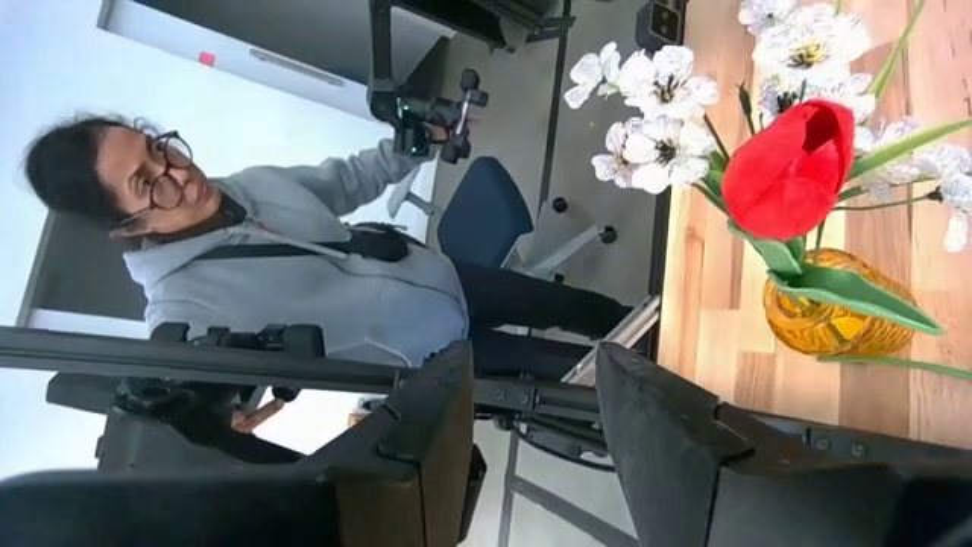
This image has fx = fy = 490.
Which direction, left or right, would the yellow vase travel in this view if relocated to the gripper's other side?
left

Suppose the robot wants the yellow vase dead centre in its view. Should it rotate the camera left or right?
right

